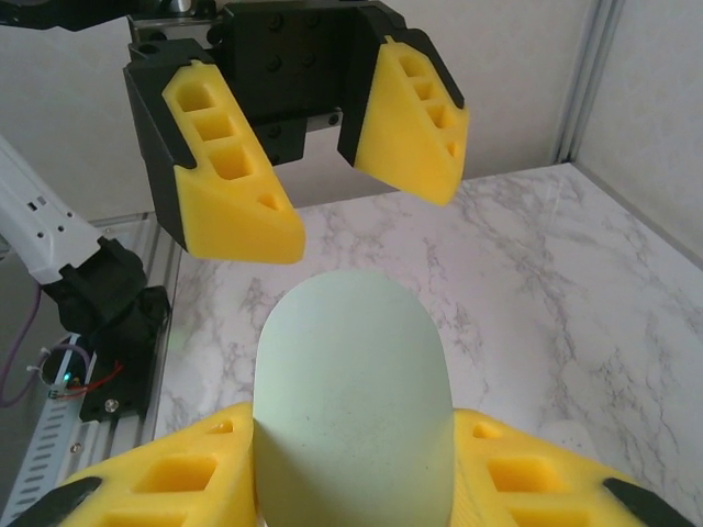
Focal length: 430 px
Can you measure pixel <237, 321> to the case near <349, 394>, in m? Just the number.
0.504

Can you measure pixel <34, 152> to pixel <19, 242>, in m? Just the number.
0.350

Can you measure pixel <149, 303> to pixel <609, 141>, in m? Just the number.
0.779

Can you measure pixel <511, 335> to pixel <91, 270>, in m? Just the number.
0.469

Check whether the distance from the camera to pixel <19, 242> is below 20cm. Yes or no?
no

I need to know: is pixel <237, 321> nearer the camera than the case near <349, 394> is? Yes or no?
no

